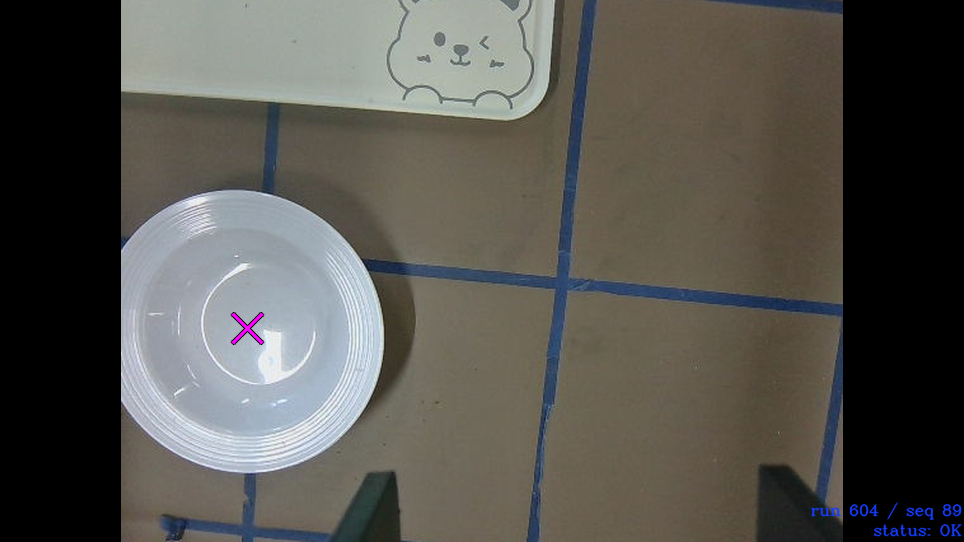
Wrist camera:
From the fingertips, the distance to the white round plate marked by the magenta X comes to 40.9 cm.
